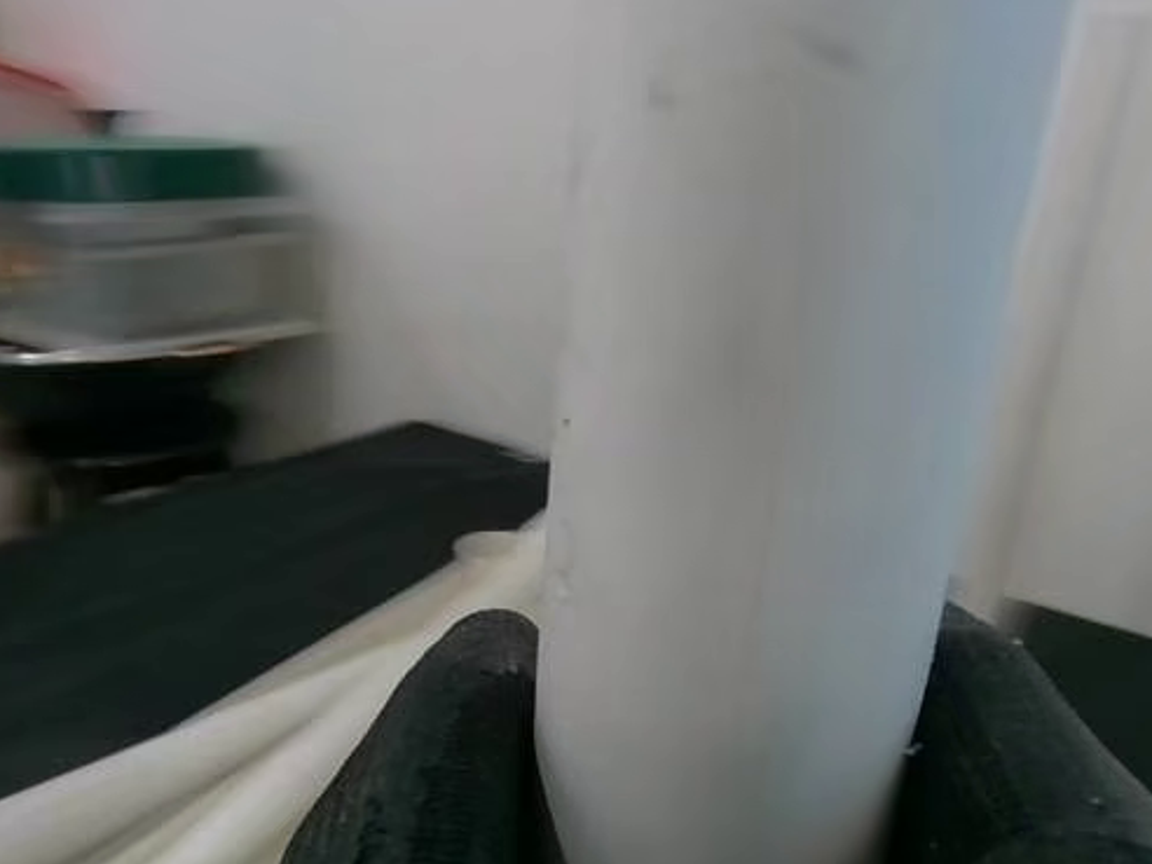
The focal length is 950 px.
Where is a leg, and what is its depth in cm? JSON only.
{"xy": [773, 436], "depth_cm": 5.8}
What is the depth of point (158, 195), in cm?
87.7
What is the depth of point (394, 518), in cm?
79.0
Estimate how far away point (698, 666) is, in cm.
6.2
